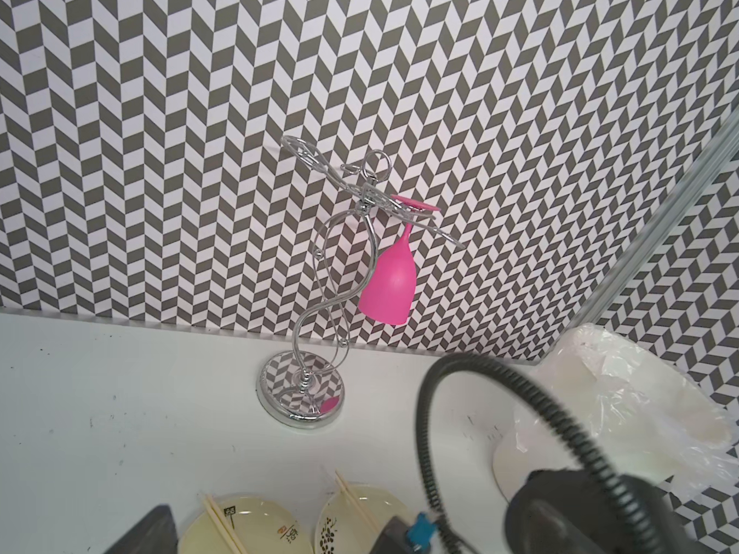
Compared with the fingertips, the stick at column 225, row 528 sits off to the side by 12.4 cm to the left.
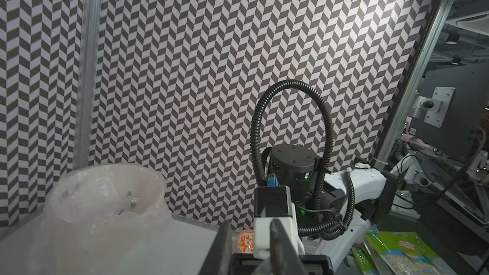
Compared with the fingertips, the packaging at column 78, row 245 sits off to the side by 25.5 cm to the left.
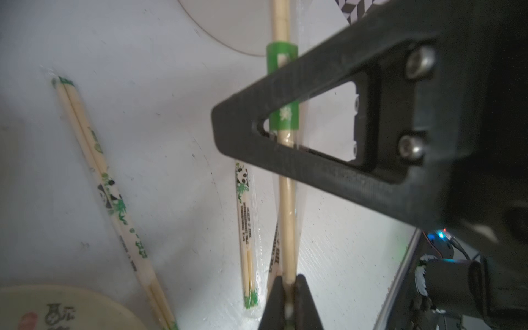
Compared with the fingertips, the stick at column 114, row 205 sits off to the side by 12.5 cm to the left.
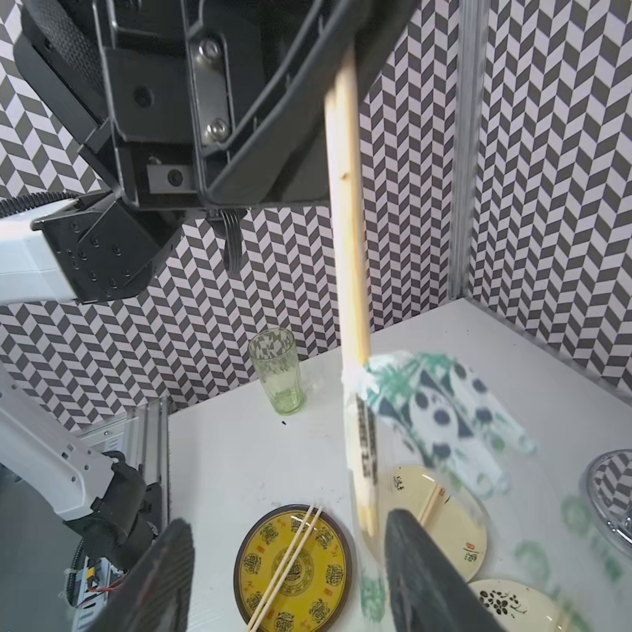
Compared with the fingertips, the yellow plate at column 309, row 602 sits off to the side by 4.4 cm to the right.
